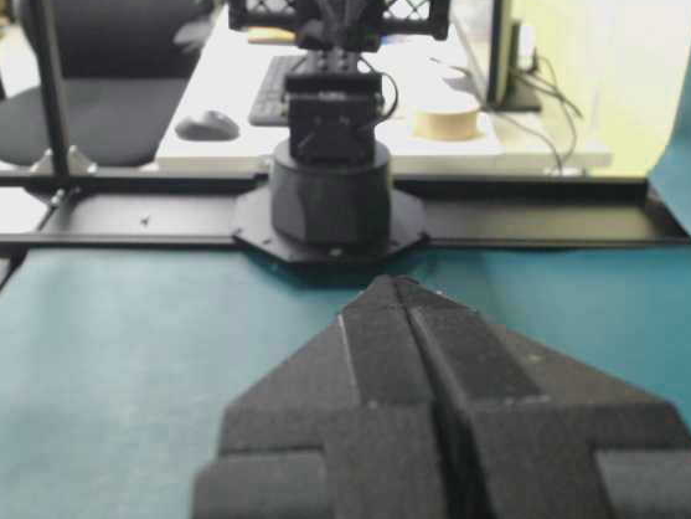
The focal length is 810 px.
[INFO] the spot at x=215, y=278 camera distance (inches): 29.5
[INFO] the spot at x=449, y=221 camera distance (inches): 33.9
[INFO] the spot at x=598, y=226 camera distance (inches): 33.7
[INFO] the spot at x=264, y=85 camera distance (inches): 49.6
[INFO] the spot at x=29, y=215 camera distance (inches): 36.9
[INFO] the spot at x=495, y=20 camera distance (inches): 46.1
